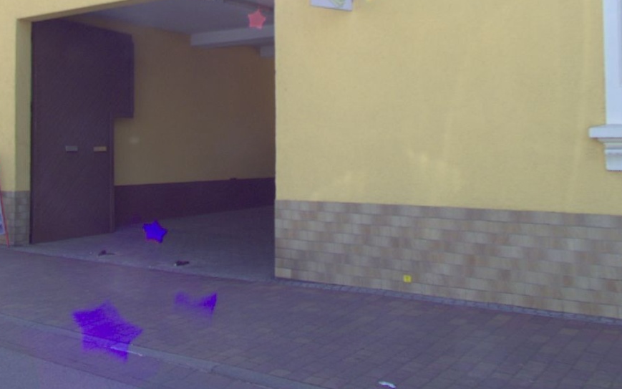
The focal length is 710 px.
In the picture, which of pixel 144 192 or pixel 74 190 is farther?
pixel 144 192

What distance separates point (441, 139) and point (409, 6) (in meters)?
1.27

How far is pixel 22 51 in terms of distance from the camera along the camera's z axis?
32.1 feet

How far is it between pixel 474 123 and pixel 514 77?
0.52m

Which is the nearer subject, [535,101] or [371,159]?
[535,101]

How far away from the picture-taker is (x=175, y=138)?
1370cm

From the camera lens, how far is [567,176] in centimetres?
646

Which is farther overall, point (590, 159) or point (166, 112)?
point (166, 112)

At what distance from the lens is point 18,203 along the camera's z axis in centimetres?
988

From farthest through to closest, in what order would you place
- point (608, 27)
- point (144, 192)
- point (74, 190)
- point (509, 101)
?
point (144, 192) > point (74, 190) > point (509, 101) > point (608, 27)

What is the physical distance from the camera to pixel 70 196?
10.8 meters

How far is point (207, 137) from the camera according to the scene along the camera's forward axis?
47.8 feet

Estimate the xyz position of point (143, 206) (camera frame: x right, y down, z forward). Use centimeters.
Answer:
(-310, 24, 1300)

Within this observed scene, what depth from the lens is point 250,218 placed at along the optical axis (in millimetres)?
13501

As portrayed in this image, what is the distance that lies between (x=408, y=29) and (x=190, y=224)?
259 inches

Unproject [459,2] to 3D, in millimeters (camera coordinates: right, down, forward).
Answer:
(1351, -1725, 6747)

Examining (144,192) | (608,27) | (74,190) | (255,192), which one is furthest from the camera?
(255,192)

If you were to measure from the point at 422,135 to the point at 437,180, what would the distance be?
1.43 ft

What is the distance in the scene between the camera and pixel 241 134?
15.5 meters

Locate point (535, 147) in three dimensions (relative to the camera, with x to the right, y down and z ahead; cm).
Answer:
(191, -41, 658)

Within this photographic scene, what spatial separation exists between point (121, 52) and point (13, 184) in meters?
3.20

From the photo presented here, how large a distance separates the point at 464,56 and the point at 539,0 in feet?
2.52

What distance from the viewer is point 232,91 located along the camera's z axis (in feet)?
49.9
